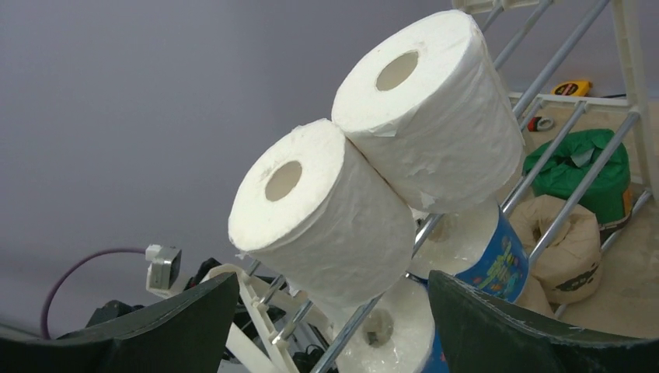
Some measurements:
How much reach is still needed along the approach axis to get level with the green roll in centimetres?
21.3 cm
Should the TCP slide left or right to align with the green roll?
Right
